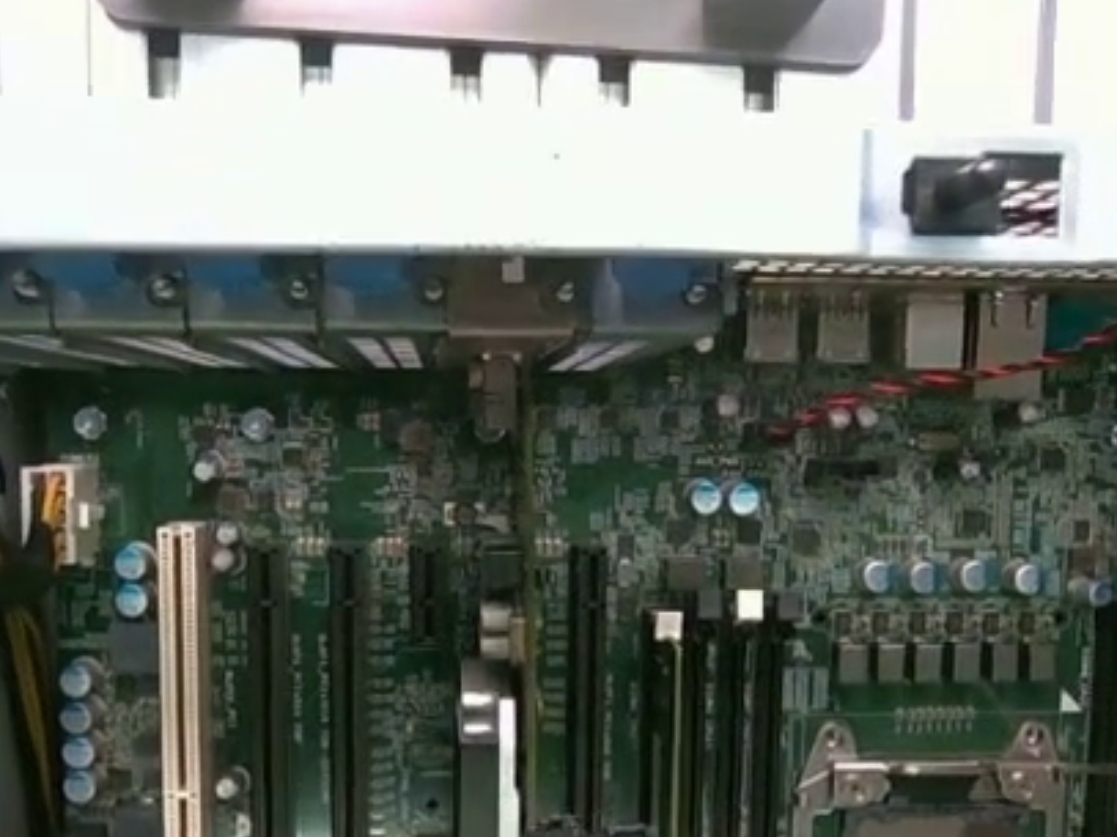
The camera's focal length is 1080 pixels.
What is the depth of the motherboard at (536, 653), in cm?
28.7
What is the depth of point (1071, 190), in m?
0.13
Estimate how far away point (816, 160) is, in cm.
12.8
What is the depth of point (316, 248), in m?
0.13
